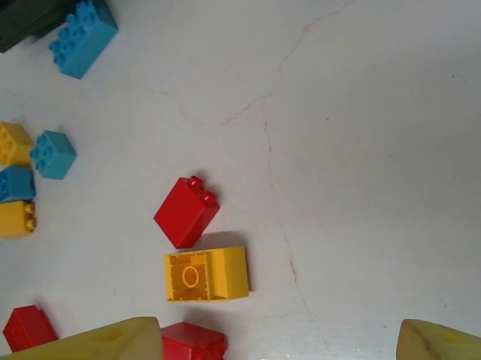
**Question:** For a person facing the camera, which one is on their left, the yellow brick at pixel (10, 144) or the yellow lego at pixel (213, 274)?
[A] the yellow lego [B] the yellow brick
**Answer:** [A]

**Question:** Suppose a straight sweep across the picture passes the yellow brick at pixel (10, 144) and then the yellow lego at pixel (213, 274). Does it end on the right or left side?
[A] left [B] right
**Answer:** [B]

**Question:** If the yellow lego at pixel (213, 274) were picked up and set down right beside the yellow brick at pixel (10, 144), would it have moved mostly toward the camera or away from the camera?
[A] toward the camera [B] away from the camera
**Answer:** [B]

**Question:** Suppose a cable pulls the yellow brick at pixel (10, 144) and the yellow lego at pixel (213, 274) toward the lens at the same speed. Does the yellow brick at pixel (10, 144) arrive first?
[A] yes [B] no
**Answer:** [B]

